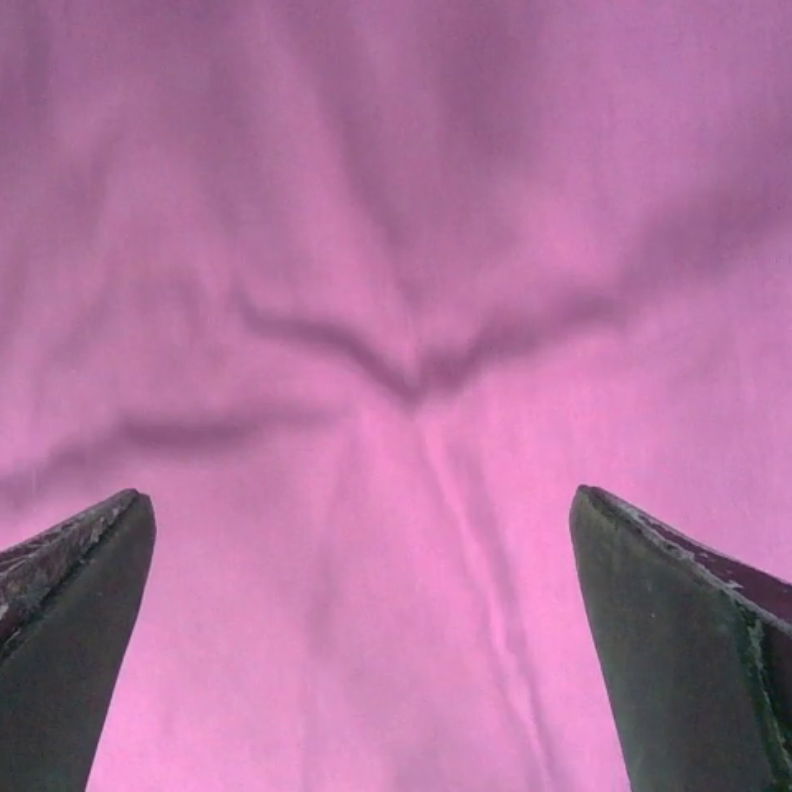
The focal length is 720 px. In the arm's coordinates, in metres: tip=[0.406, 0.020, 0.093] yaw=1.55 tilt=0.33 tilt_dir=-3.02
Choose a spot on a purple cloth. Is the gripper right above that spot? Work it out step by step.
Purple cloth: pixel (406, 263)
Going straight down, the gripper lands at: (376, 347)
Offset right in the image ≈ 0.008 m
Offset up in the image ≈ 0.026 m
Image right, in the arm's axes = (cos(yaw), sin(yaw)) = (cos(1.55), sin(1.55)) = (0.021, 1.000)
Image up, in the arm's axes = (-sin(yaw), cos(yaw)) = (-1.000, 0.021)
Move = offset right × image right + offset up × image up = 0.008 × (0.021, 1.000) + 0.026 × (-1.000, 0.021) = (-0.026, 0.009) m
Target = tip + move = (0.406, 0.020) + (-0.026, 0.009) = (0.380, 0.029) m
Length of the move = √((-0.026)² + 0.009²) = 0.028 m
Lined up (within 0.02 m)? 0.028 ≥ 0.02, so no
